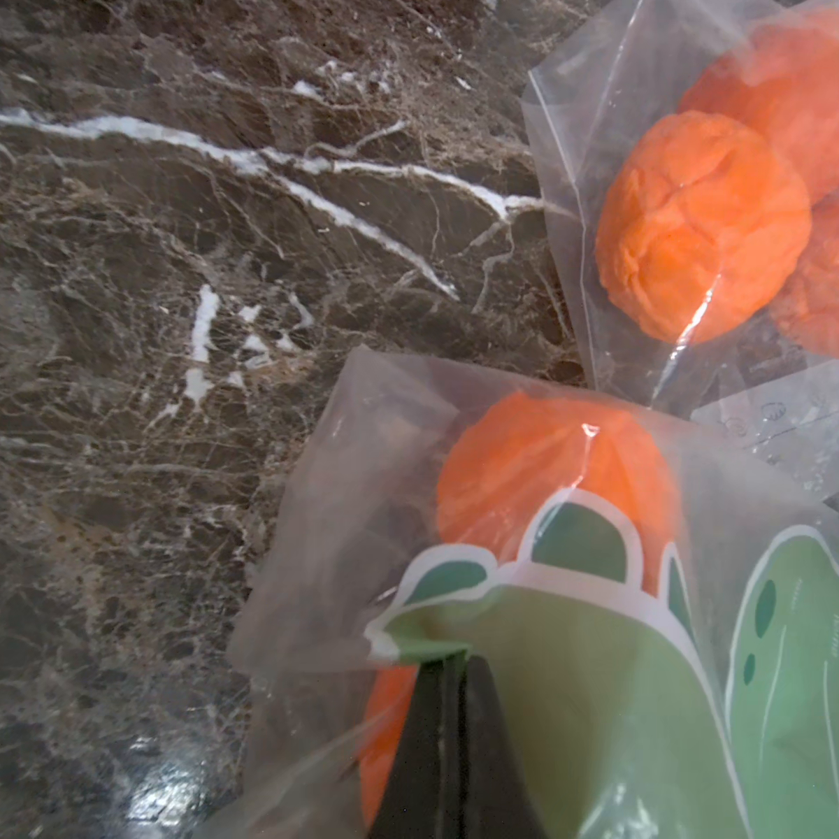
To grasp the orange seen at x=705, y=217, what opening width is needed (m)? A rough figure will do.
about 0.06 m
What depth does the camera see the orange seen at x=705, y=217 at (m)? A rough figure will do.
about 0.15 m
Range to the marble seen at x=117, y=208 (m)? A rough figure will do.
about 0.16 m
